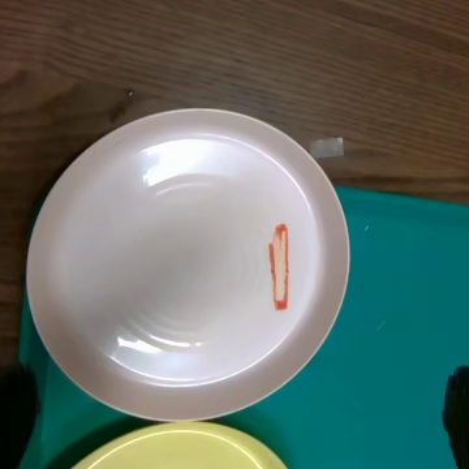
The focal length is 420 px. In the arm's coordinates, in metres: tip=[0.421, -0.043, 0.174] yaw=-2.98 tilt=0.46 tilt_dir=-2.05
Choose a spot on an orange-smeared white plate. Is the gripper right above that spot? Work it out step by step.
Orange-smeared white plate: at (188, 248)
Spot straight below the gripper: (161, 266)
Offset right in the image ≈ 0.017 m
Offset up in the image ≈ 0.010 m
Image right, in the arm's axes = (cos(yaw), sin(yaw)) = (cos(-2.98), sin(-2.98)) = (-0.987, -0.161)
Image up, in the arm's axes = (-sin(yaw), cos(yaw)) = (0.161, -0.987)
Move = offset right · image right + offset up · image up = 0.017 · (-0.987, -0.161) + 0.010 · (0.161, -0.987) = (-0.015, -0.013) m
Goal = tip + move = (0.421, -0.043) + (-0.015, -0.013) = (0.406, -0.056) m
Length of the move = √((-0.015)² + (-0.013)²) = 0.01985 m
Lined up (within 0.02 m)? 0.01985 < 0.02, so yes
